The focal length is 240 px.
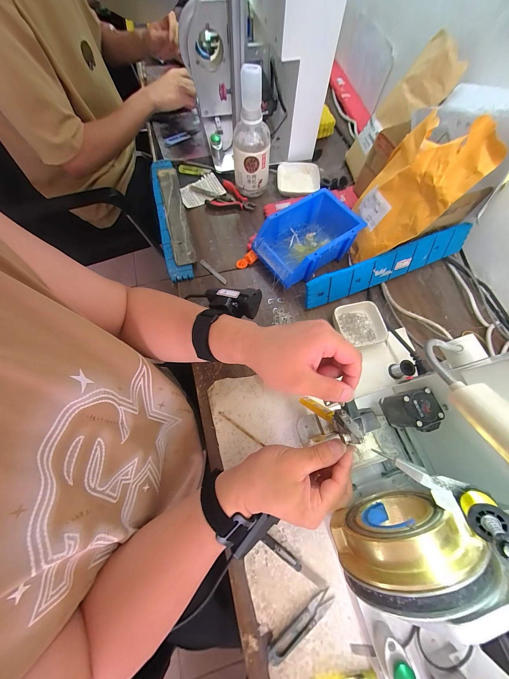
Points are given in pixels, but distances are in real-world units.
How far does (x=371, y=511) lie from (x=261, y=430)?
0.602 feet

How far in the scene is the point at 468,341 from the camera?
0.29 meters

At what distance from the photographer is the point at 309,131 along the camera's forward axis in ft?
2.33

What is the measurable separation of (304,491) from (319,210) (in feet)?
1.63

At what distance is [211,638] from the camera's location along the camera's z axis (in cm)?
38.9

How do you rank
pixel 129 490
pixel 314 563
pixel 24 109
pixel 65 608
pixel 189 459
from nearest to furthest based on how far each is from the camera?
pixel 65 608
pixel 129 490
pixel 314 563
pixel 189 459
pixel 24 109

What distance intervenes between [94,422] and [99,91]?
80.9cm

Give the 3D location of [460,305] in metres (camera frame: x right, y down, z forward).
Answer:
(0.416, -0.068, 0.480)

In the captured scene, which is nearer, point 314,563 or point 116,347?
point 116,347

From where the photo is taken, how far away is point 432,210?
1.138 feet

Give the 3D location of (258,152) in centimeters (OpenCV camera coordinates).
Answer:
(0.9, -38.6, 49.0)

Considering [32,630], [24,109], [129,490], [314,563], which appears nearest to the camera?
[32,630]

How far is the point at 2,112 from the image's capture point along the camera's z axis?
47.7 cm

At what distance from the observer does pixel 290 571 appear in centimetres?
33.0

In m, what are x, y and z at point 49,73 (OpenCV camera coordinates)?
(-0.396, -0.514, 0.458)

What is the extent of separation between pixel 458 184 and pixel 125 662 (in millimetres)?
650

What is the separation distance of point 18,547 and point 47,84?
728mm

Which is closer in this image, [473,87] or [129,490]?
[129,490]

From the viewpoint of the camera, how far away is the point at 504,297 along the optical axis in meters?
0.46

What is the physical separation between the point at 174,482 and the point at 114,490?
0.12 meters

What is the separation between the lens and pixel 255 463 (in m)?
0.27

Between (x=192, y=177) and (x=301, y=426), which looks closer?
(x=301, y=426)

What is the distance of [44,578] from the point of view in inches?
7.55
